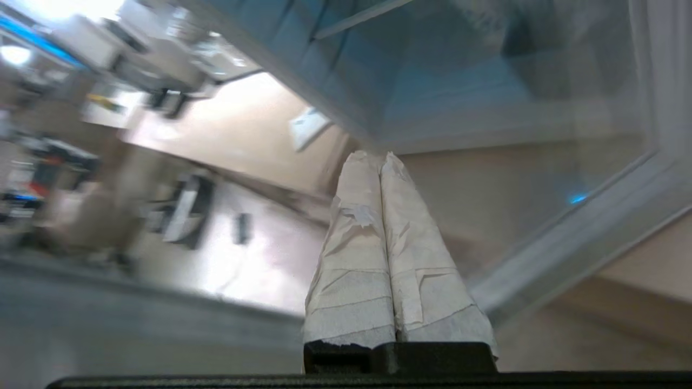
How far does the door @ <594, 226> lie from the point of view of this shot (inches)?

I'd estimate 13.0 in.

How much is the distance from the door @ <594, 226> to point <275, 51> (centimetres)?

About 36.0 cm.

